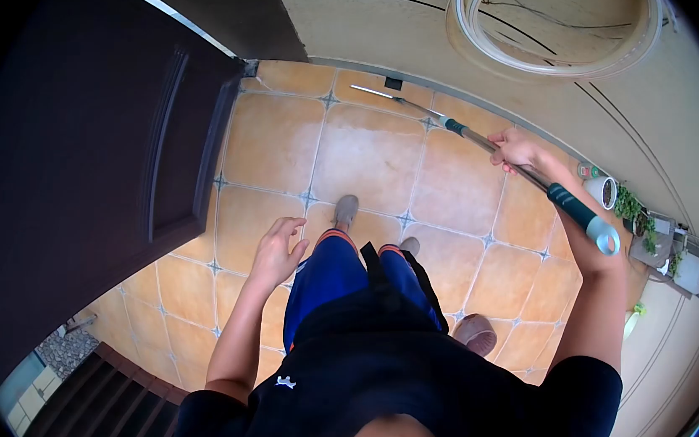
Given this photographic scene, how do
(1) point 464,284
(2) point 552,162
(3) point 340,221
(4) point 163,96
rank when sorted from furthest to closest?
(1) point 464,284
(3) point 340,221
(4) point 163,96
(2) point 552,162

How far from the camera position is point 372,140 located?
1.200 meters

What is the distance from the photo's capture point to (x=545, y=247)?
1.274 metres

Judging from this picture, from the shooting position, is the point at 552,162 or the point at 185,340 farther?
the point at 185,340

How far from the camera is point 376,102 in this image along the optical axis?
1.142 meters

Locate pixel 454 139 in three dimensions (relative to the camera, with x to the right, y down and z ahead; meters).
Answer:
(0.515, -0.399, 1.158)

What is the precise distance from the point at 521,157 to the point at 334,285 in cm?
40.0

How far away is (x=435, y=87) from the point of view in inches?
43.44

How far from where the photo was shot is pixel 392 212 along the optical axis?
1262 millimetres

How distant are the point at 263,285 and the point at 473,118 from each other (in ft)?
4.051

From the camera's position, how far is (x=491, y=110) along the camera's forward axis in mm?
1083

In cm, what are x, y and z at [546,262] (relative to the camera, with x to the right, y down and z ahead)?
(126.7, 26.2, 127.9)

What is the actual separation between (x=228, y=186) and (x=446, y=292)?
4.362 feet

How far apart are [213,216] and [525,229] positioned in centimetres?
178.6

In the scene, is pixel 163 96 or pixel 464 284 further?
pixel 464 284

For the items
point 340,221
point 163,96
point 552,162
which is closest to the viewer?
point 552,162

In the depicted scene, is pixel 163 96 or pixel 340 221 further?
pixel 340 221

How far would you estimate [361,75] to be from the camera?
111.6 cm

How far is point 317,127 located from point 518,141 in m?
1.014

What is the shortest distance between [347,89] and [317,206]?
1.958 ft

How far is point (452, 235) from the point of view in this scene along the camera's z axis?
1.276 meters

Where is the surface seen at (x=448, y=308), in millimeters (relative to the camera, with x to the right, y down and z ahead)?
(580, 522, 1365)

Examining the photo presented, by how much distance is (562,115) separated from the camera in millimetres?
777
